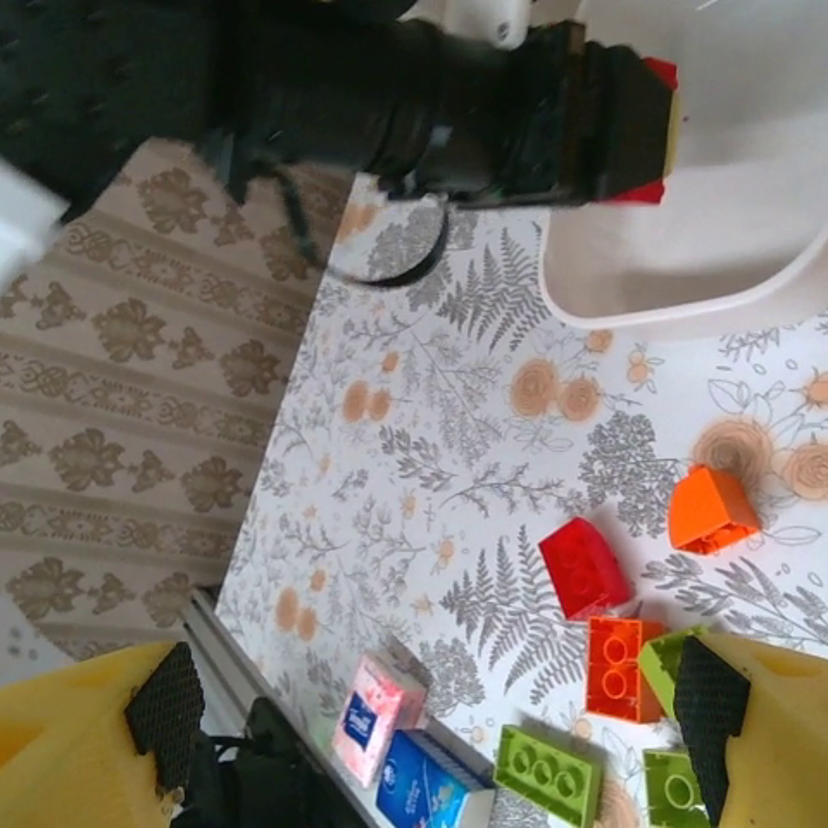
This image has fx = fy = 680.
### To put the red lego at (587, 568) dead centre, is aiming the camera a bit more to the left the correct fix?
No.

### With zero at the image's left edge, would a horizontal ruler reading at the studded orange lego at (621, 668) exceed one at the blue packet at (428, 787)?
Yes.

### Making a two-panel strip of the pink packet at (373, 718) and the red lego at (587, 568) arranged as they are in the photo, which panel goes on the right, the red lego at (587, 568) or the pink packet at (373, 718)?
The red lego.

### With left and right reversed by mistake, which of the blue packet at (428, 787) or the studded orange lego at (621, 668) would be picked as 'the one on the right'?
The blue packet.

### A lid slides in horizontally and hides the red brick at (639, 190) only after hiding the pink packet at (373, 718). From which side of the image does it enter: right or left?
Left.

